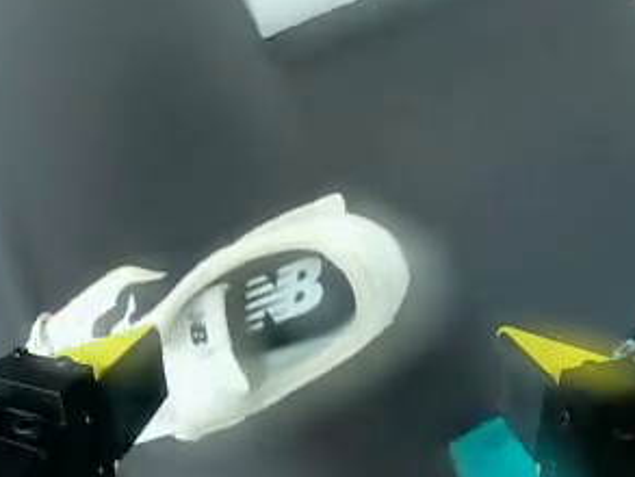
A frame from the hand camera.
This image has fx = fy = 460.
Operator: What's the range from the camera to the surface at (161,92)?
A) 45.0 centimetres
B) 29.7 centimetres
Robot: B)
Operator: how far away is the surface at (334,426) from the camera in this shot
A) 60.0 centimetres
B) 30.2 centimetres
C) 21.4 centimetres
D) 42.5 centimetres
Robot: B)
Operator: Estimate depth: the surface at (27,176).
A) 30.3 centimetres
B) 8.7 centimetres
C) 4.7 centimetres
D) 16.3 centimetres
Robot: A)
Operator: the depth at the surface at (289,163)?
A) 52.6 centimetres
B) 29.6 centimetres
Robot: B)
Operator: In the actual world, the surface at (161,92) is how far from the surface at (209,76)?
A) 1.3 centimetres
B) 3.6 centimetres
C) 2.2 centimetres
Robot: B)
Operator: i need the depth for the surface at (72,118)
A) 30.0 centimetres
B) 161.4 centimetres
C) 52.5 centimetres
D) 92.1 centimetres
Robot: A)
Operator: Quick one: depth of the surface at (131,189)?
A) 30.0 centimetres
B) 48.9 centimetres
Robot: A)
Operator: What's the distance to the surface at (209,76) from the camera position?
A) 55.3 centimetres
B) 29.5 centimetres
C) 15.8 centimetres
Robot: B)
